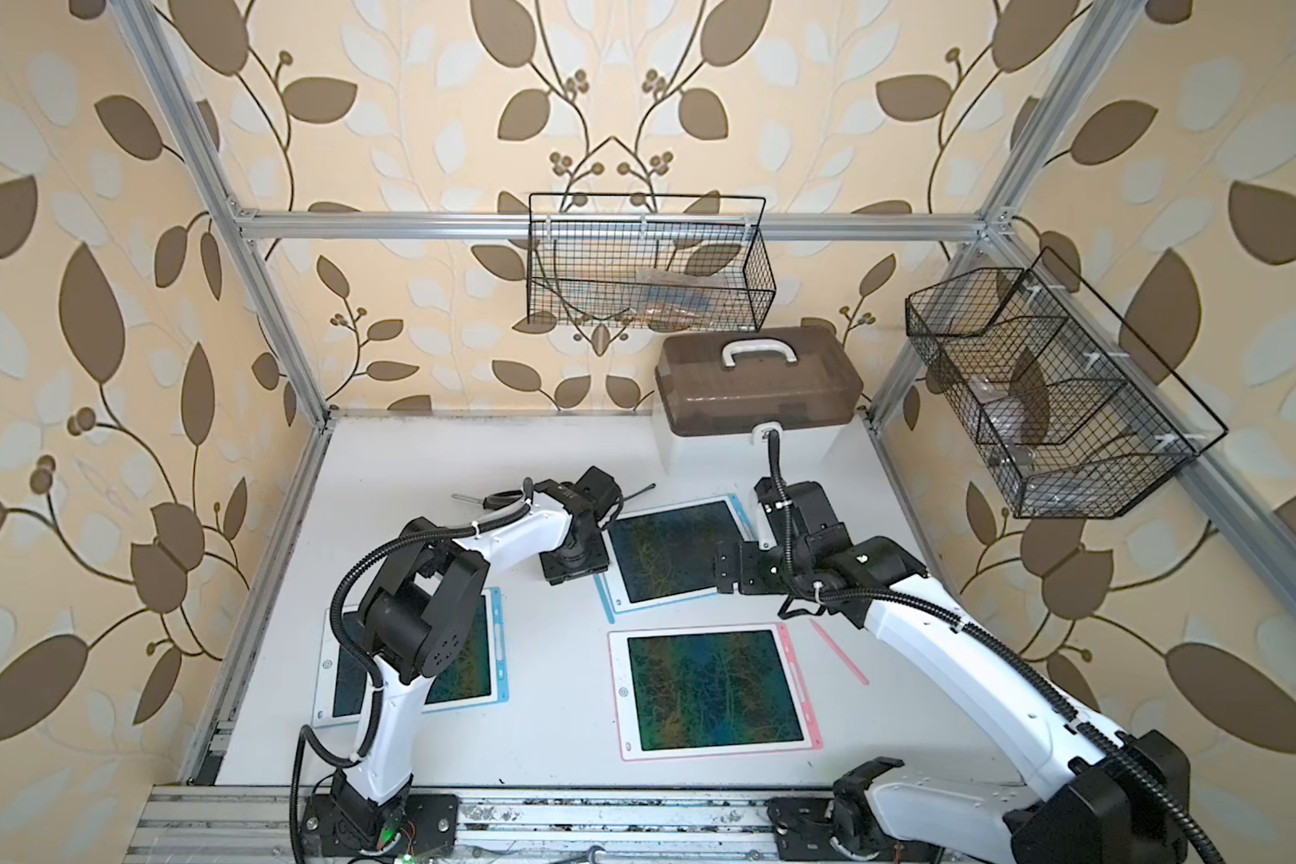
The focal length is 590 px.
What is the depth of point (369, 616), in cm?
55.8
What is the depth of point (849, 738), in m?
0.834
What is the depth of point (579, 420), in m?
1.230
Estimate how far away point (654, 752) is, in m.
0.821
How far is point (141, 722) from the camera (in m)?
0.768
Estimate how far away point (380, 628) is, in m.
0.555
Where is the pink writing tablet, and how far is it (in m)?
(742, 694), 0.867 m
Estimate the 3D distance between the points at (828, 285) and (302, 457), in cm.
107.4
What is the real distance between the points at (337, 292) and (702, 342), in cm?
66.0
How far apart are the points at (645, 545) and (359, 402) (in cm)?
68.5
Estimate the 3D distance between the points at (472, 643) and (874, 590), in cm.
60.1
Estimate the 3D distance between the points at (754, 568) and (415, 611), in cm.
41.7
